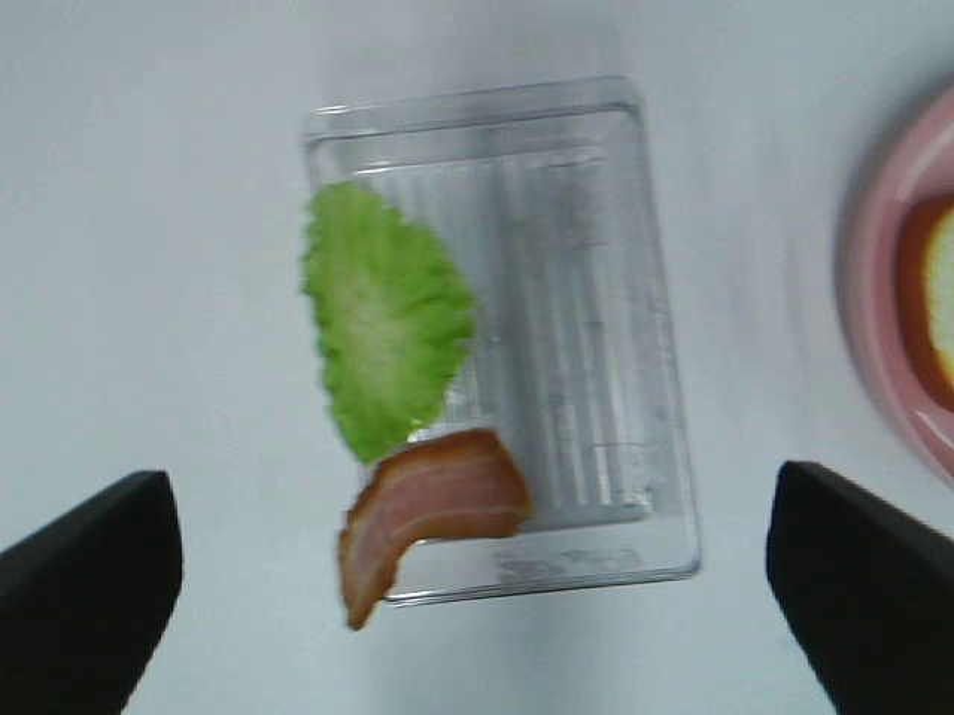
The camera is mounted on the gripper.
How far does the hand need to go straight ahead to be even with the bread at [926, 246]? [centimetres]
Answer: 20.1
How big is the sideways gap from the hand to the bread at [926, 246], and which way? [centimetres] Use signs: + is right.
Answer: 19.5
